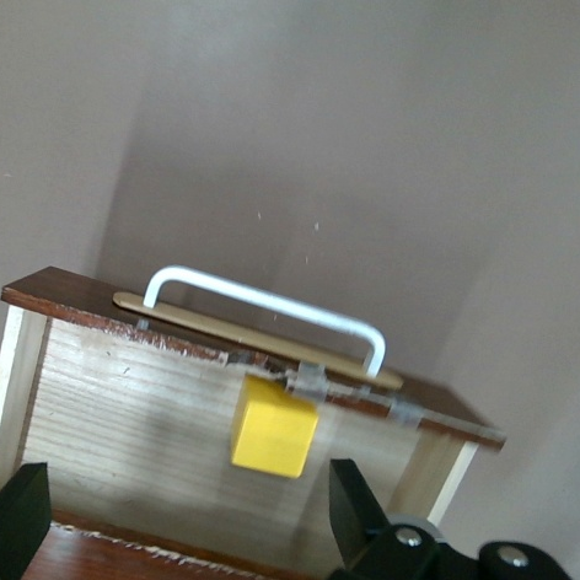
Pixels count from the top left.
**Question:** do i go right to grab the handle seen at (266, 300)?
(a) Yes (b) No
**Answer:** a

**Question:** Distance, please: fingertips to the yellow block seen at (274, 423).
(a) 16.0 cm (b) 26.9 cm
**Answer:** a

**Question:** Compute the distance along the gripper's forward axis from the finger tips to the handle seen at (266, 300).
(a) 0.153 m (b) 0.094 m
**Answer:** a

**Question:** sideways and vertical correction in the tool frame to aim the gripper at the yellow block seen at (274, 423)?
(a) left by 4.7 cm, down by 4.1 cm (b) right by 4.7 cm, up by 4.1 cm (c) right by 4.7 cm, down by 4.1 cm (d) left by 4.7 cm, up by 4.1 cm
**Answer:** c

